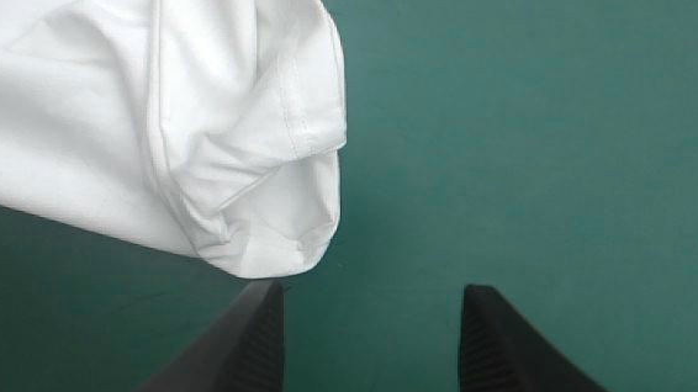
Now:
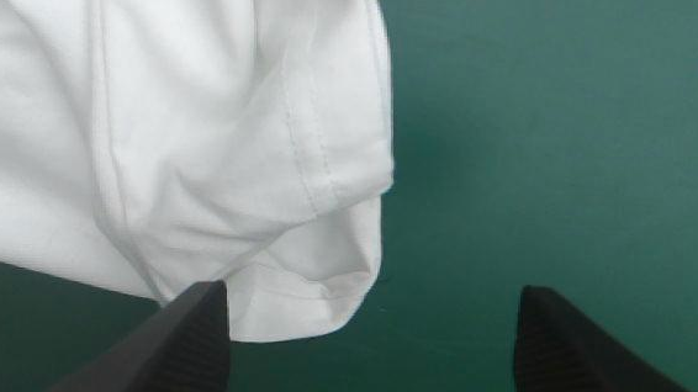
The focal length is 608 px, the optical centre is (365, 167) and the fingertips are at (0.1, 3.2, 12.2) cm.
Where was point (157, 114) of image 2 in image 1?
[190, 104]
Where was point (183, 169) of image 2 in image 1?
[209, 130]
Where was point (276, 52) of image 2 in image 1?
[272, 57]
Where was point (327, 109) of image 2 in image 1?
[304, 85]
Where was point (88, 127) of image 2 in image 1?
[144, 113]
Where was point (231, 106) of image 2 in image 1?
[239, 101]
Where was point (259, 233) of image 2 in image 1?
[260, 166]
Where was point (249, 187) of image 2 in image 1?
[254, 134]
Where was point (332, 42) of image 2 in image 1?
[308, 45]
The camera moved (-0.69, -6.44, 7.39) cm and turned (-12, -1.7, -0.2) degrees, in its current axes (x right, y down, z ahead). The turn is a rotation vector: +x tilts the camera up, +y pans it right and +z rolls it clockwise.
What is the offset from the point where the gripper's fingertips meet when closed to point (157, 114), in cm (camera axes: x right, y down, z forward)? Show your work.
In image 1: (190, 104)
Lens distortion: small
With the camera's turn undone = (190, 104) rotated by (12, 1.7, 0.2) degrees = (202, -29)
Parallax in y = -29 - 114 = -143 px
Pixels from centre = -29 - 167 = -196 px
Depth = (focal length * move down - pixels from centre * move ahead) / parallax = (608 * (-6.44) - (-196) * 7.39) / (-143) = (-3915.52 - (-1448.44)) / (-143) = -2467.08 / (-143) = 17.3 cm
Right of the camera = (x - centre x) * depth / focal length = (157 - 365) * 17.3 / 608 = -5.9 cm
Down from the camera = (y - centre y) * depth / focal length = (114 - 167) * 17.3 / 608 = -1.5 cm
From the fingertips = (right, down, depth) - fingertips = (-5.9, -1.5, 17.3) - (0.1, 3.2, 12.2) = (-6.0, -4.7, 5.1) cm
Would the fingertips close on that exact spot? no
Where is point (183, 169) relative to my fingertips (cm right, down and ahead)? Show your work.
In image 1: (209, 130)
Lens distortion: small
With the camera's turn undone = (209, 130) rotated by (12, 1.7, 0.2) degrees = (223, -1)
Parallax in y = -1 - 169 = -170 px
Pixels from centre = -1 - 167 = -168 px
Depth = (focal length * move down - pixels from centre * move ahead) / parallax = (608 * (-6.44) - (-168) * 7.39) / (-170) = (-3915.52 - (-1241.52)) / (-170) = -2674 / (-170) = 15.7 cm
Right of the camera = (x - centre x) * depth / focal length = (183 - 365) * 15.7 / 608 = -4.7 cm
Down from the camera = (y - centre y) * depth / focal length = (169 - 167) * 15.7 / 608 = 0.1 cm
From the fingertips = (right, down, depth) - fingertips = (-4.7, 0.1, 15.7) - (0.1, 3.2, 12.2) = (-4.8, -3.1, 3.5) cm
Would the fingertips close on that exact spot? no
